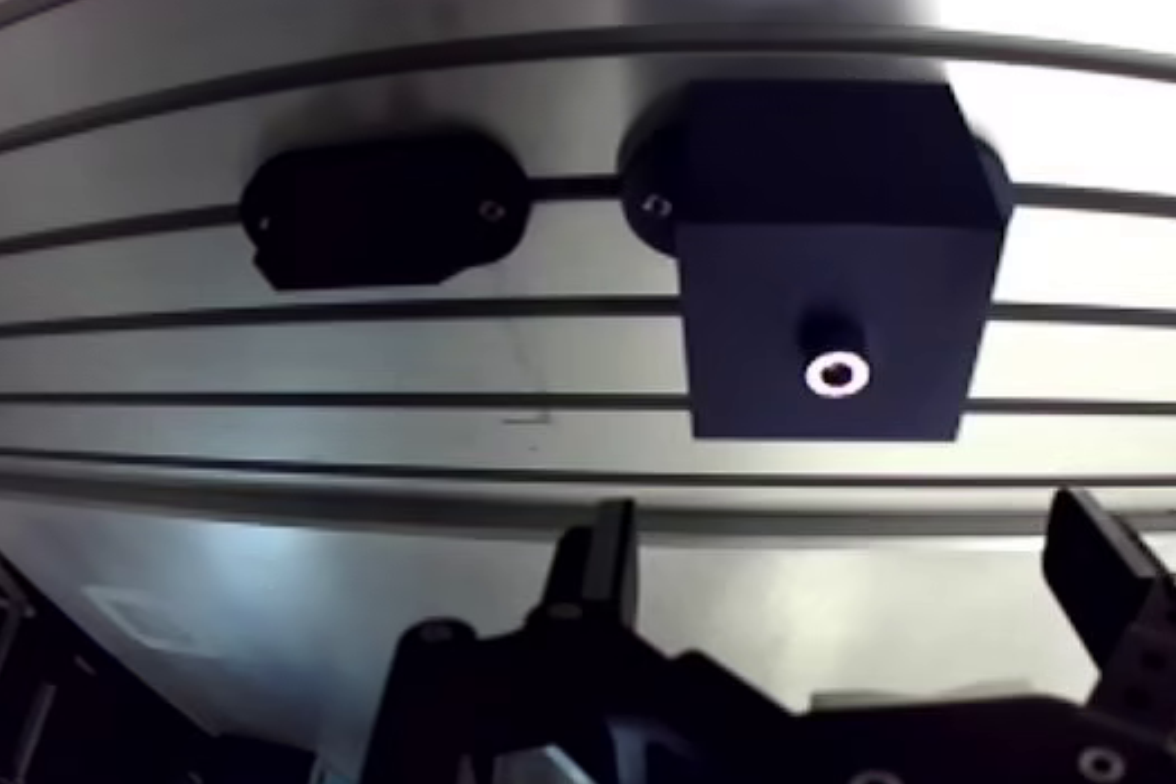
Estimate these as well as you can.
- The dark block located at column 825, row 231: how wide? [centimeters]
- 7.4 cm.
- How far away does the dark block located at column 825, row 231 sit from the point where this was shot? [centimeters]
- 18.4 cm.
